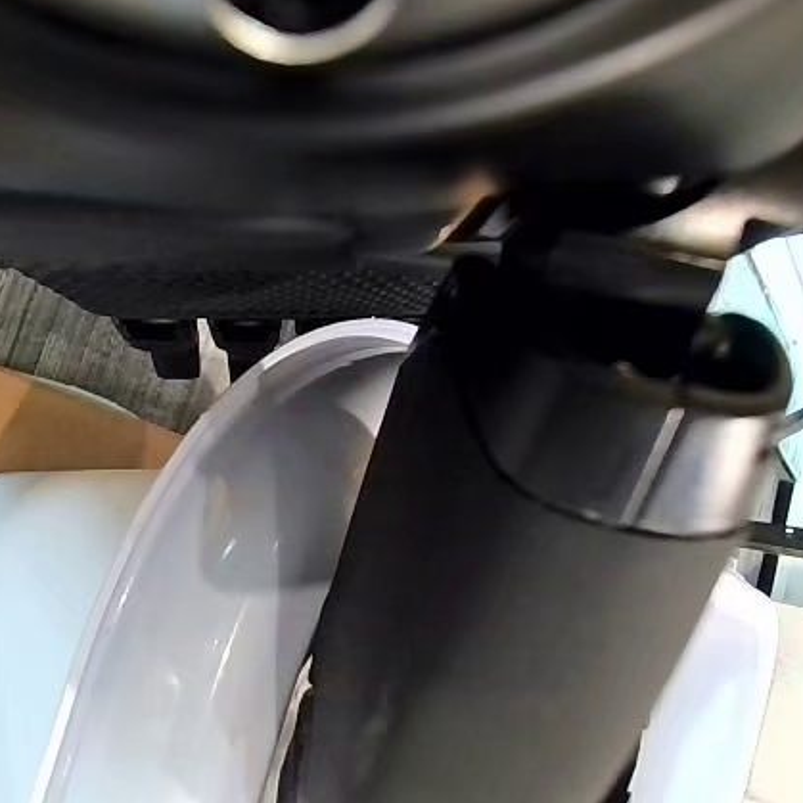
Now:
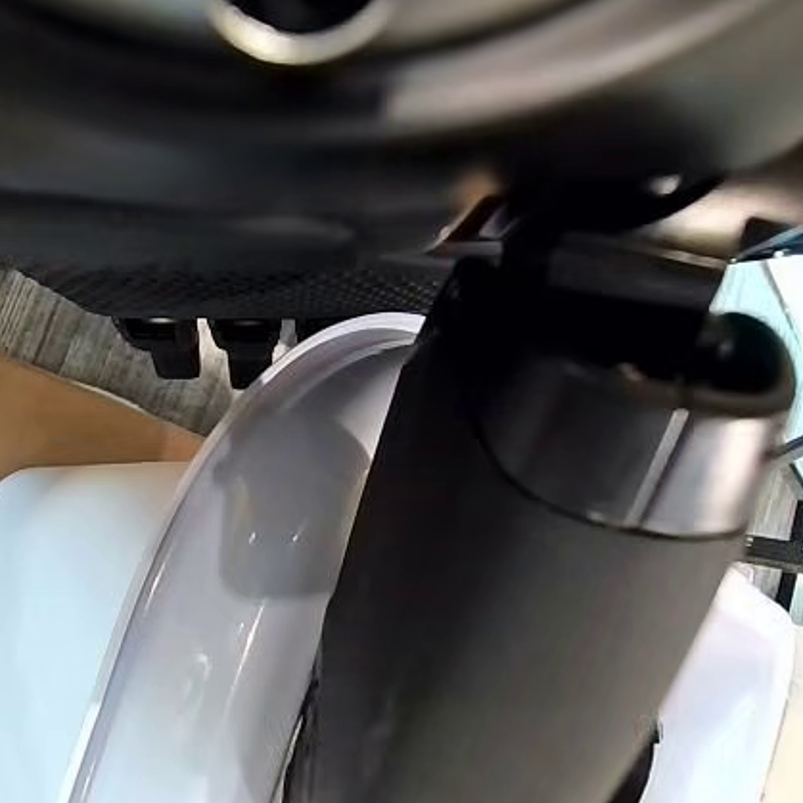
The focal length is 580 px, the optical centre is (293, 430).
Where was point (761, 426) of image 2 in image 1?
[758, 425]
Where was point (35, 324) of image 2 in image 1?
[7, 324]
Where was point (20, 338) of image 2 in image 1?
out of view
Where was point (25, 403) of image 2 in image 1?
out of view
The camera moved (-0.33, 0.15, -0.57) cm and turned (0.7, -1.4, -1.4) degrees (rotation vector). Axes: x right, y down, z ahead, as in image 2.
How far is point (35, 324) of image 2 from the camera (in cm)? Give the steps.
In image 1: (7, 324)
Lens distortion: small
With the camera's turn undone = (7, 324) rotated by (-0.7, 1.4, 1.4) degrees = (28, 326)
Disparity in x = 28 - 35 = -7 px, too small to triangulate
Depth ≈ 49.9 cm
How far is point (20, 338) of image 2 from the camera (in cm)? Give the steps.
In image 1: out of view, so can't triangulate
Depth ≈ 49.2 cm
